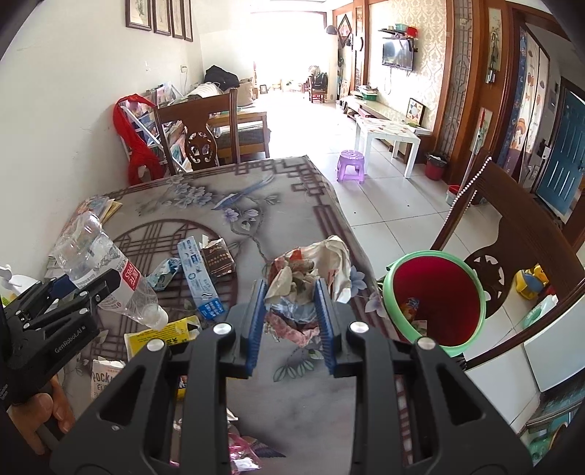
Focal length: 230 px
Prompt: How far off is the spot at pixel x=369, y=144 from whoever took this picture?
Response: 1874 millimetres

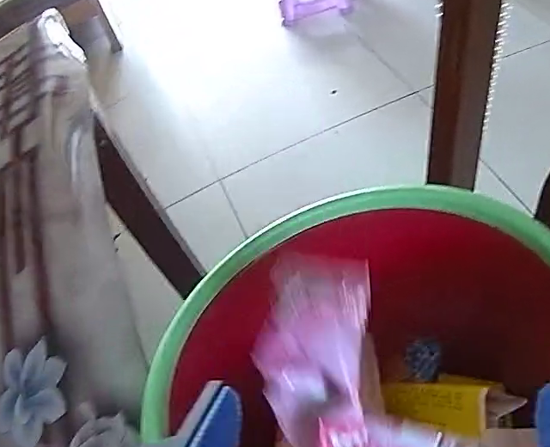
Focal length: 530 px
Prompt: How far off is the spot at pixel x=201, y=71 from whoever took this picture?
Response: 1724 millimetres

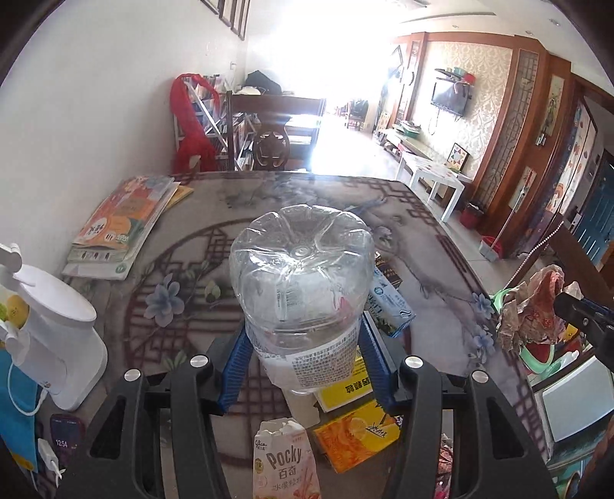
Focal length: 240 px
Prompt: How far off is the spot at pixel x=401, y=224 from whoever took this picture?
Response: 526 millimetres

